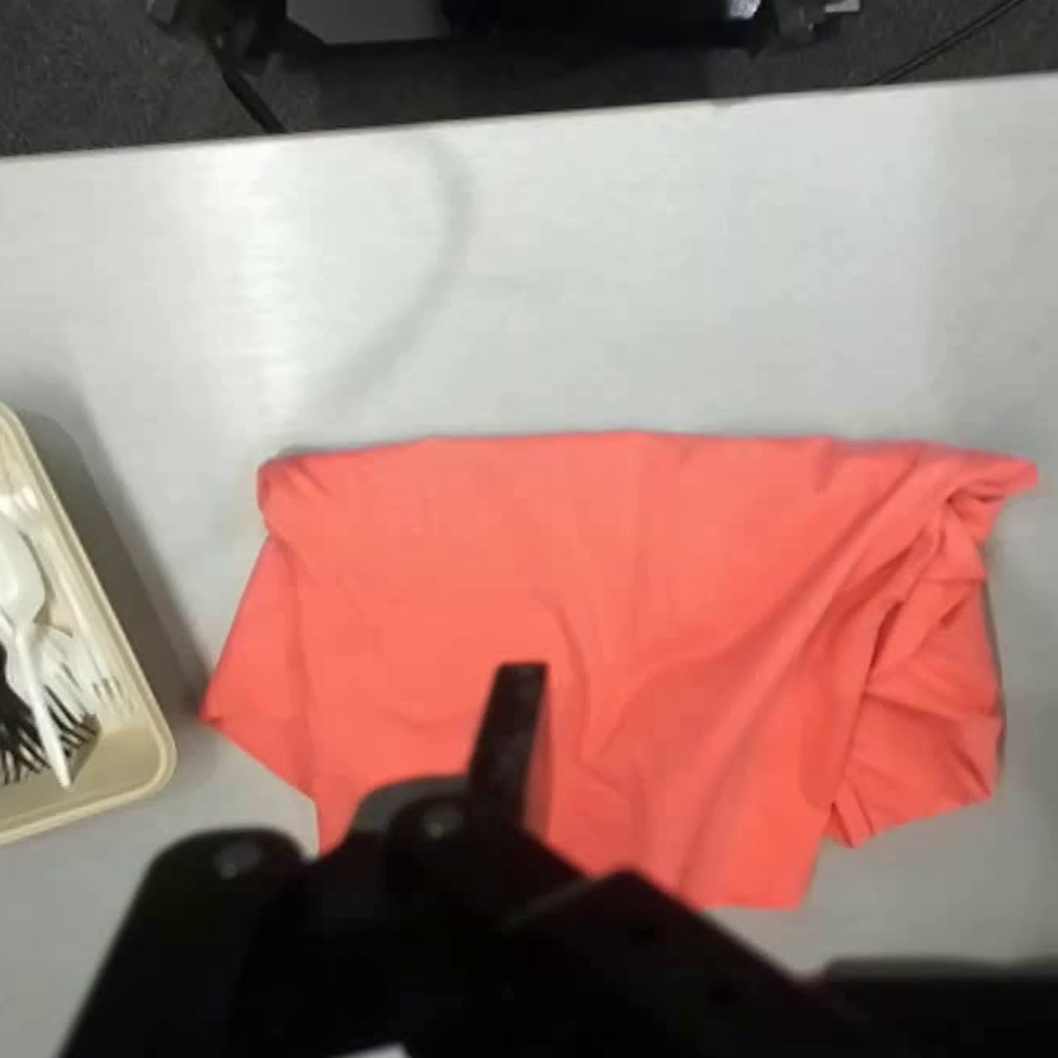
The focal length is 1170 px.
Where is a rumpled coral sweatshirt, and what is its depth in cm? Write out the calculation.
Position in the image: (662, 638)
Opposite edges: (225, 645), (1000, 684)
Span in pixels = √((1000 - 225)² + (684 - 645)²) = 776 px
Physical span ≈ 41.1 cm
Depth = focal length · physical span / span in pixels = 1170 · 41.1 / 776 = 62.0 cm
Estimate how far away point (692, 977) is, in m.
0.087
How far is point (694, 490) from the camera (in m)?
0.589
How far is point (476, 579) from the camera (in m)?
0.607
